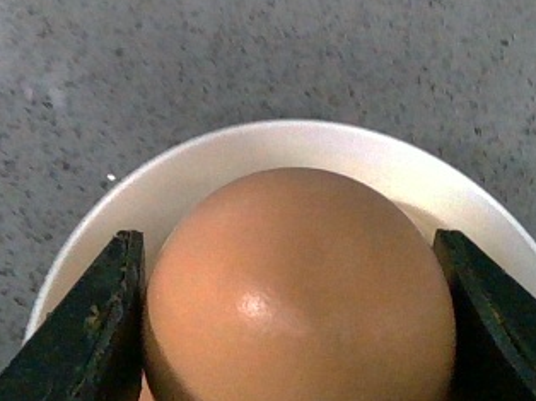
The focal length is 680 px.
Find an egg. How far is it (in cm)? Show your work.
Pixel: (302, 325)
Edges: (144, 334), (454, 334)
Apparent size = 454 - 144 = 310 px
Physical size ≈ 3.8 cm
Distance from the camera = focal length * physical size / apparent size = 680 * 3.8 / 310 = 8.3 cm
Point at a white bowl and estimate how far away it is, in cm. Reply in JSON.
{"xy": [154, 197], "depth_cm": 16.1}
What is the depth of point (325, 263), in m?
0.08
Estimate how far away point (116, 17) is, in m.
0.25
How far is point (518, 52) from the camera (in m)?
0.23
